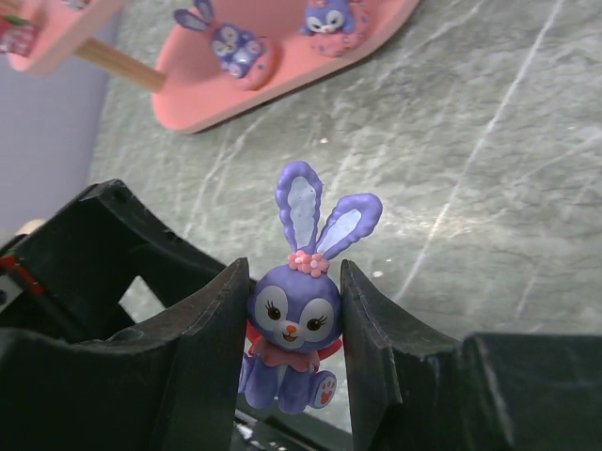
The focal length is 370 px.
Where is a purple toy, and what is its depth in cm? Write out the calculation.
Location: (326, 16)
Endpoints: (305, 17), (354, 17)
Size in pixels = 354 - 305 = 49 px
Real size: about 4.0 cm
Depth = focal length * real size / size in pixels = 370 * 4.0 / 49 = 30.2 cm
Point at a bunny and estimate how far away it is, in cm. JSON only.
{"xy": [293, 305], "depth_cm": 12.8}
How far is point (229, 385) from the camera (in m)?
0.102
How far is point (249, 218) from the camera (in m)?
0.411
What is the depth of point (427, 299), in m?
0.285
